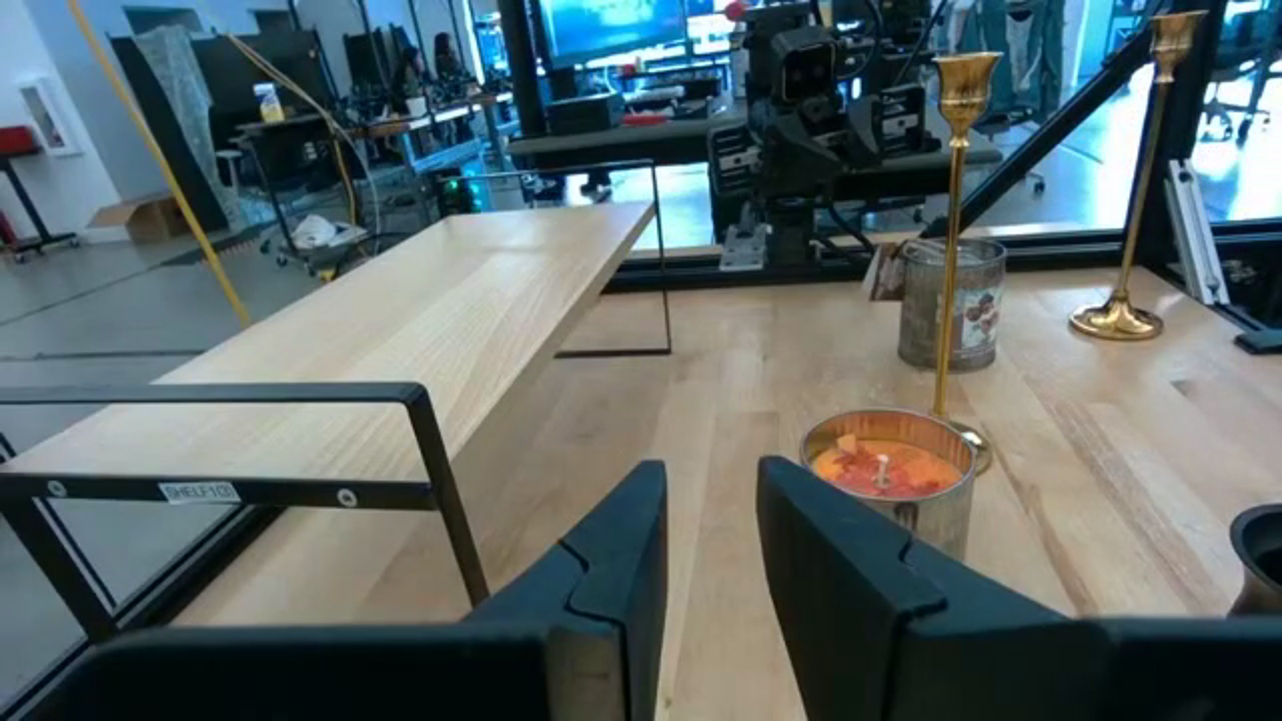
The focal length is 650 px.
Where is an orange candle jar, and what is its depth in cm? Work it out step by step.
Pixel: (888, 453)
Opposite edges: (829, 418), (970, 503)
Span in pixels = √((970 - 829)² + (503 - 418)²) = 165 px
Actual span ≈ 7.5 cm
Distance from the camera = focal length · actual span / span in pixels = 650 · 7.5 / 165 = 29.5 cm
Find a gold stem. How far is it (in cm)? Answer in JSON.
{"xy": [1164, 87], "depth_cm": 50.1}
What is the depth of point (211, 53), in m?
3.67
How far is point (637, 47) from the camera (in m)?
1.15
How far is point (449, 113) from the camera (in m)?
4.52
